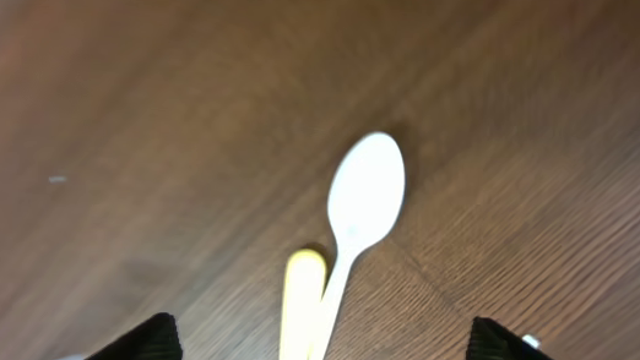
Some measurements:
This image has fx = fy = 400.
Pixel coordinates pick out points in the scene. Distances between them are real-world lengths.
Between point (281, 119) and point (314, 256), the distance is 8 cm.
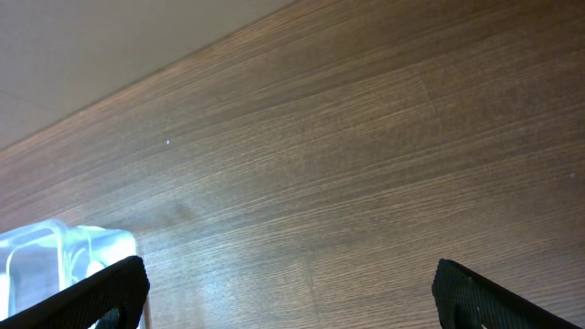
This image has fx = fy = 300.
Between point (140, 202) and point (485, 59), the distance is 42 cm.
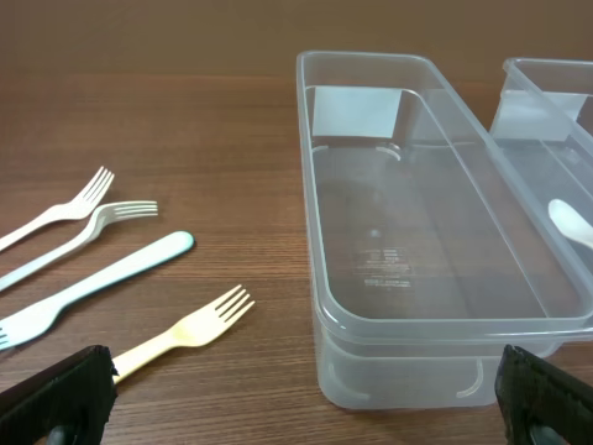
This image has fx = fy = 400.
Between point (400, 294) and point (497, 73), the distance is 47 cm.
